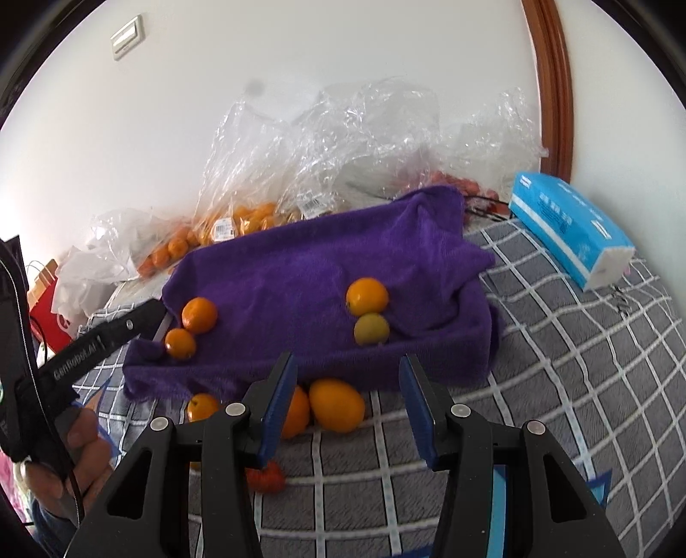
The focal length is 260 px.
**Question:** How much distance separates the camera from pixel x=446, y=83, in mm? Roughly is fine.
**Answer:** 329 mm

**Question:** is the camera less than 340 mm away from the grey checked cloth seen at x=536, y=365
Write 1 for yes and 0 for no.
**Answer:** 1

**Question:** quick check: the small red fruit seen at x=268, y=477 or the blue tissue pack seen at x=570, y=228 closer to cam?
**Answer:** The small red fruit

**Question:** Let me know the depth of pixel x=251, y=190. [mm] Roughly is fine.
**Answer:** 376 mm

**Question:** distance from camera to pixel x=282, y=493, in mm? Roughly is fine.
**Answer:** 130 mm

**Question:** Looking at this photo, is pixel x=400, y=396 or pixel x=218, y=177 farther from where the picture was taken?
**Answer:** Pixel x=218, y=177

**Question:** If you measured from the camera, how much farther would pixel x=427, y=76 be than pixel x=537, y=292, in mm? Roughly is fine.
**Answer:** 126 mm

